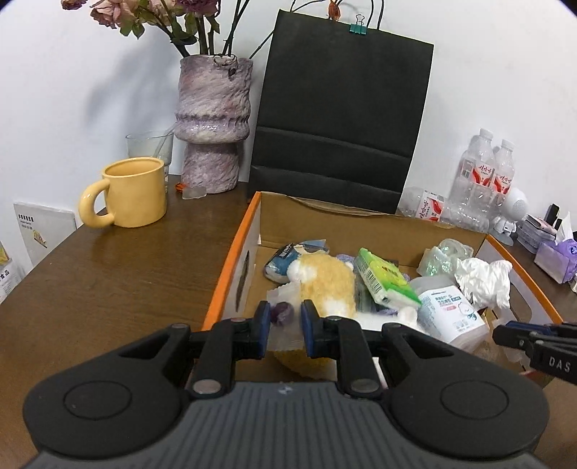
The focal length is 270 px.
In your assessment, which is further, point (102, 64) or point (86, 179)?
point (86, 179)

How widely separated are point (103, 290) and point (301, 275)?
20.3 cm

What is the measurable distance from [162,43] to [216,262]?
19.67 inches

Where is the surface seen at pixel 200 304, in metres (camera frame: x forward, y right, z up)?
(0.241, -0.082, -0.059)

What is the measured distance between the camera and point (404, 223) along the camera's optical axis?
1.009 feet

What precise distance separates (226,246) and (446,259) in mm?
269

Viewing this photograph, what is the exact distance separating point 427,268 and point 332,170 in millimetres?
216

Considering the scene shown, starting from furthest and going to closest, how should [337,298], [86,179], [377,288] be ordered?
[86,179] > [377,288] > [337,298]

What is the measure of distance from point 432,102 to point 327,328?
1.781ft

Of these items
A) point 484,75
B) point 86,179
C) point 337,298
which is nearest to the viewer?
point 337,298

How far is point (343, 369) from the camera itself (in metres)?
0.067

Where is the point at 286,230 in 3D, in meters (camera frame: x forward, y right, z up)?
(0.316, -0.001, 0.014)

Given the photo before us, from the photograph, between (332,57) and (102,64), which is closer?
(332,57)

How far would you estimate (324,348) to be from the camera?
95 millimetres

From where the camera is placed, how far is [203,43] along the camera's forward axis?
1.044ft

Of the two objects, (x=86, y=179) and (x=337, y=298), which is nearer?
(x=337, y=298)

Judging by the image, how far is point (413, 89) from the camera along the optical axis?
1.110 feet

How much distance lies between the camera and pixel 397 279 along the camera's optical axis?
0.238m

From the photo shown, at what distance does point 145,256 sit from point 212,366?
267 millimetres

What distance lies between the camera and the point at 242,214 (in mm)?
413

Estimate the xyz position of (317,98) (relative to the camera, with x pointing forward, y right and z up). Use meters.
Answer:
(0.367, 0.046, 0.219)

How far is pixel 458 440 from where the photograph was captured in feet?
0.112

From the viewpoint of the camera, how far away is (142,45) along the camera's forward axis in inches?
16.24
